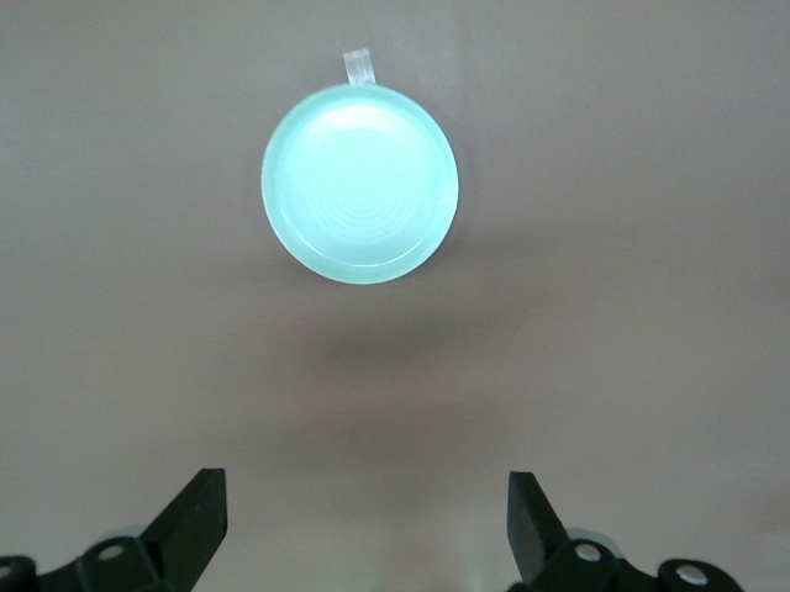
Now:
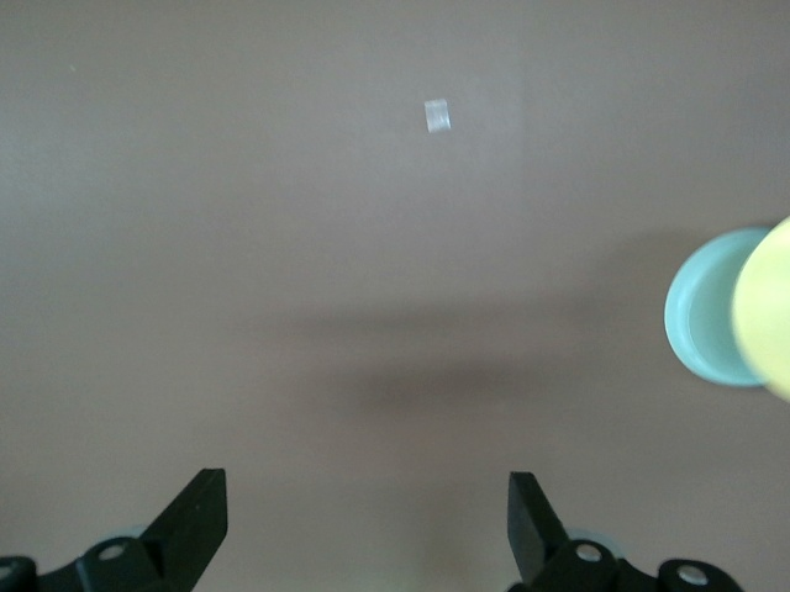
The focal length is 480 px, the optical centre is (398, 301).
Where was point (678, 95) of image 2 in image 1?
[634, 34]
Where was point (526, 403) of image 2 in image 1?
[482, 387]
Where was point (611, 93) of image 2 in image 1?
[560, 33]
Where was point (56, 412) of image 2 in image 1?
out of view
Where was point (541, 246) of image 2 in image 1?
[488, 216]
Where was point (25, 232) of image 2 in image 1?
out of view
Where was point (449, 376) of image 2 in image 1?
[397, 365]
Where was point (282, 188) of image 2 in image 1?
[182, 165]
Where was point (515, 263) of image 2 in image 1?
[461, 237]
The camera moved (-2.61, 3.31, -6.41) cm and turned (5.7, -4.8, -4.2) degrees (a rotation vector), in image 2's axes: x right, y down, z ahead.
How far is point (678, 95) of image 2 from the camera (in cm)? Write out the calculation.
Match in image 1: (634, 34)
Lens distortion: small
Corrected for the turn = (634, 34) rotated by (-5.7, 4.8, 4.2) degrees = (691, 102)
Shift in x = 691 - 678 = 13 px
Pixels from centre = 691 - 398 = 293 px
Depth = (focal length × move right - pixels from centre × move ahead) / shift = (480 × (-2.61) - 293 × (-6.41)) / 13 = (-1252.8 - (-1878.13)) / 13 = 625.33 / 13 = 48.1 cm
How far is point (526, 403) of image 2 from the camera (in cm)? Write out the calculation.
Match in image 1: (482, 387)
Lens distortion: small
Corrected for the turn = (482, 387) rotated by (-5.7, 4.8, 4.2) degrees = (518, 447)
Shift in y = 447 - 403 = 44 px
Pixels from centre = 447 - 301 = 146 px
Depth = (focal length × move down - pixels from centre × move ahead) / shift = (480 × 3.31 - 146 × (-6.41)) / 44 = (1588.8 - (-935.86)) / 44 = 2524.66 / 44 = 57.4 cm
